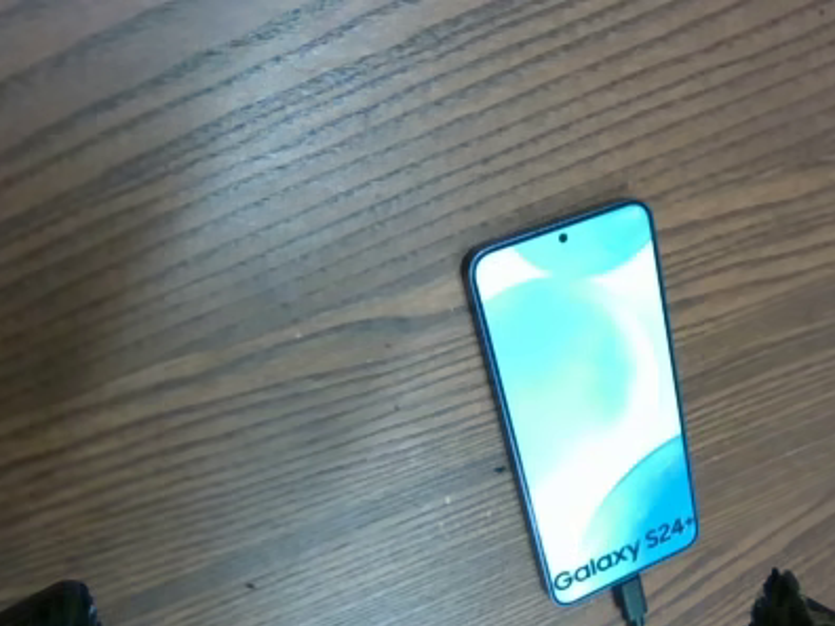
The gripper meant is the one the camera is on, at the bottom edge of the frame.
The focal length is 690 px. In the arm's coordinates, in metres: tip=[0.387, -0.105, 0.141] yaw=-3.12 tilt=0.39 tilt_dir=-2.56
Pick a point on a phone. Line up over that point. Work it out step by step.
Phone: at (564, 281)
Where the gripper would land: (286, 373)
Gap right in the picture ≈ 0.099 m
Gap up in the picture ≈ 0.030 m
Picture right, in the arm's axes = (cos(yaw), sin(yaw)) = (cos(-3.12), sin(-3.12)) = (-1.000, -0.022)
Picture up, in the arm's axes = (-sin(yaw), cos(yaw)) = (0.022, -1.000)
Move = gap right · picture right + gap up · picture up = 0.099 · (-1.000, -0.022) + 0.030 · (0.022, -1.000) = (-0.098, -0.032) m
Target = tip + move = (0.387, -0.105) + (-0.098, -0.032) = (0.289, -0.137) m
Distance to move = √((-0.098)² + (-0.032)²) = 0.103 m
Lined up before the move (within 0.02 m)? 0.103 ≥ 0.02, so no
